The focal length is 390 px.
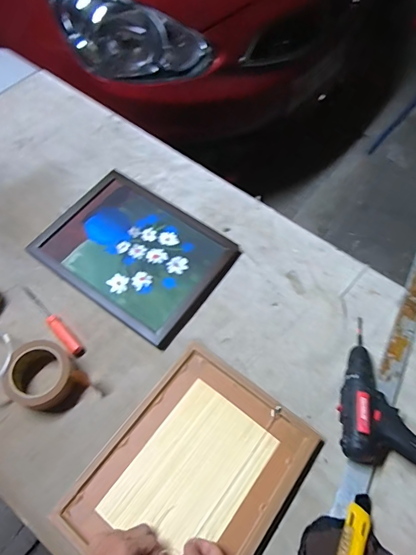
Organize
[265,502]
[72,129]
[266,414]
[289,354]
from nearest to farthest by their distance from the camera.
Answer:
[265,502], [266,414], [289,354], [72,129]

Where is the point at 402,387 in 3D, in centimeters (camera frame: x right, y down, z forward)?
(32.9, 18.7, 66.2)

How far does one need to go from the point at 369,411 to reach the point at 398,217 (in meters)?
1.375

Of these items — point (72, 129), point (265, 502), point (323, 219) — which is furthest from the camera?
point (323, 219)

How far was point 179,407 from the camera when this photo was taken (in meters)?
0.631

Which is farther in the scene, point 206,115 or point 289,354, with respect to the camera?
point 206,115

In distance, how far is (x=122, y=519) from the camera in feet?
1.803

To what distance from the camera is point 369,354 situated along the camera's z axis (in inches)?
27.00

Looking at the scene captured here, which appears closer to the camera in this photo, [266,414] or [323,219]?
[266,414]

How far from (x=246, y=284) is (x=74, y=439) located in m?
0.401

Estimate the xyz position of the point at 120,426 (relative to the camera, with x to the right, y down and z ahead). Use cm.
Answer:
(-13.7, 23.3, 61.2)

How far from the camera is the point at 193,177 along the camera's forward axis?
2.923 feet

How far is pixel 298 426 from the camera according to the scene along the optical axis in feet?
2.022

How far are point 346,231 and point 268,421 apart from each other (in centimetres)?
129.0

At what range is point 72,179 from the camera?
2.768 ft

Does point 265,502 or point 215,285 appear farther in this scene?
point 215,285

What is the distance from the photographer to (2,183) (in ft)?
2.835

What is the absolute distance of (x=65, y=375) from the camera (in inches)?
23.84

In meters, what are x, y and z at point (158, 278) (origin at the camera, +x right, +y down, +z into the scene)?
(-0.094, 0.002, 0.743)

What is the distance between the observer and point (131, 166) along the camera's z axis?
890 mm

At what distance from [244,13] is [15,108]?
690 mm

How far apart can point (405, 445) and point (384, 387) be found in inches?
3.93

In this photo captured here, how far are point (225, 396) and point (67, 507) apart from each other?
0.277 metres
